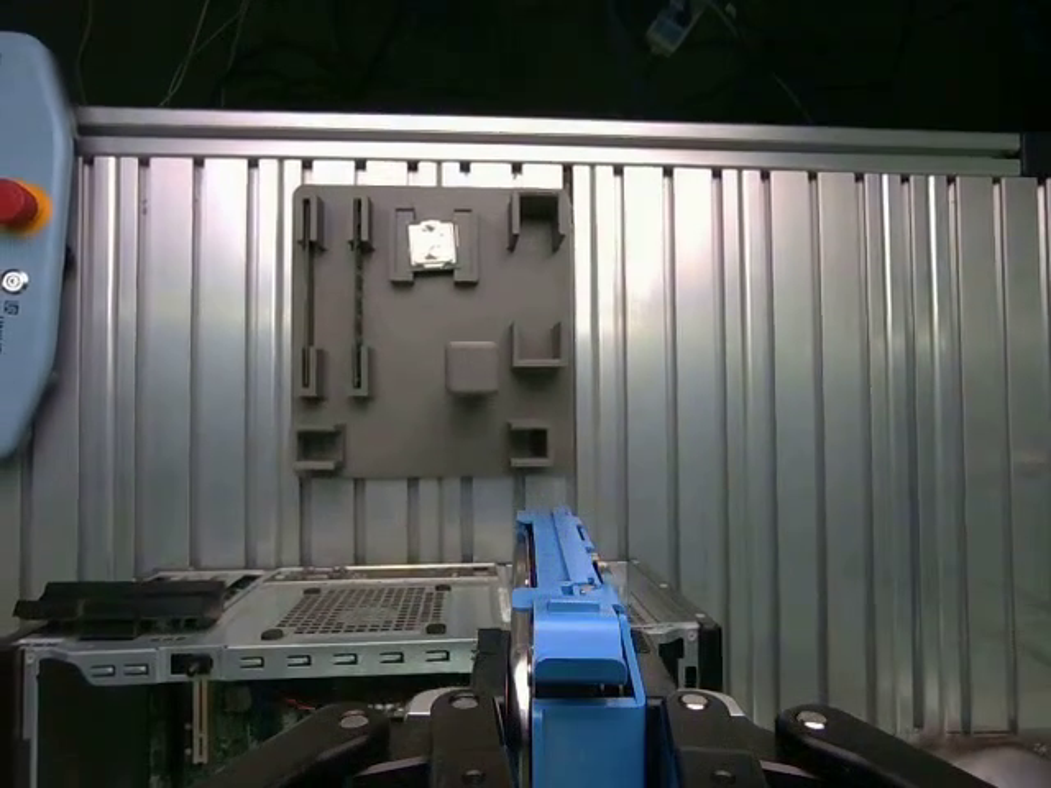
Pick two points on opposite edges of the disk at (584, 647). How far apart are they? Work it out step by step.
True span: about 2.4 cm
Edges: (513, 647), (636, 647)
Apparent span = 636 - 513 = 123 px
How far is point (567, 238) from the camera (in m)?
0.496
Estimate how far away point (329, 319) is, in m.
0.479
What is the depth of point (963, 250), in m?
0.530
